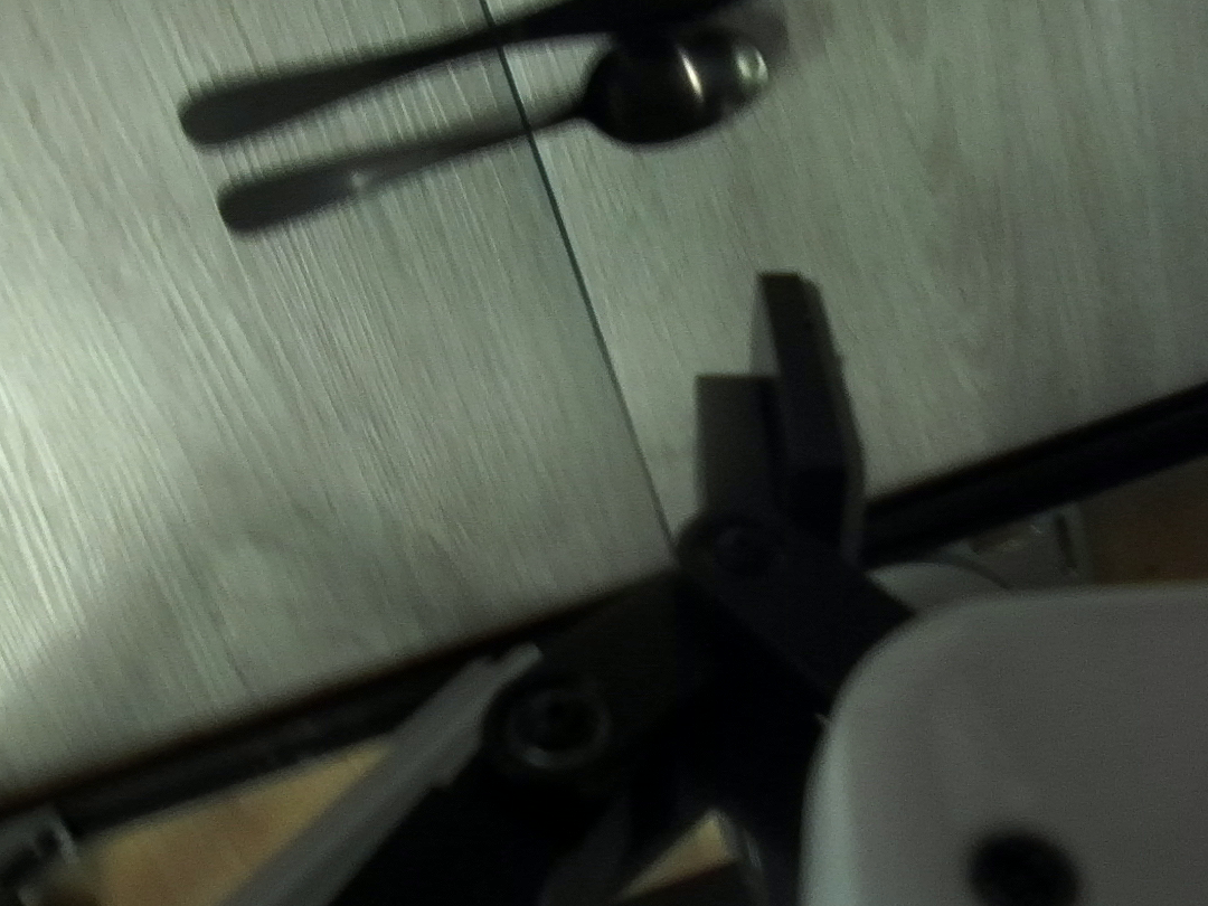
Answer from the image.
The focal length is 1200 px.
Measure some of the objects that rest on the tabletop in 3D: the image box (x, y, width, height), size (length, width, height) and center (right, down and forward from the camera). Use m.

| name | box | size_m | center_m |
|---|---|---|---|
| metal spoon | [219, 29, 548, 204] | [0.190, 0.033, 0.021] | [-0.040, -0.108, 0.401] |

